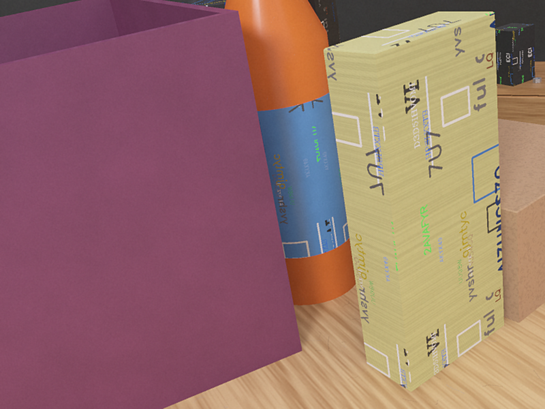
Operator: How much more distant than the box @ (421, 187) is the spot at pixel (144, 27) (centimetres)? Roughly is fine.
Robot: 21
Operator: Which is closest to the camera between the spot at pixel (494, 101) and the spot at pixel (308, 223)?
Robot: spot at pixel (494, 101)
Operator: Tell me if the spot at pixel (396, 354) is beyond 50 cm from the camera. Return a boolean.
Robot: False
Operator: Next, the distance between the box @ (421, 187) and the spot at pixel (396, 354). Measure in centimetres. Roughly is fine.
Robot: 10
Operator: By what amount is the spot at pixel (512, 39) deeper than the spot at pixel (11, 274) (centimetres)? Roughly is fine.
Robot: 104
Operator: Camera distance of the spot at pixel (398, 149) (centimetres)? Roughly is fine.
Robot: 31
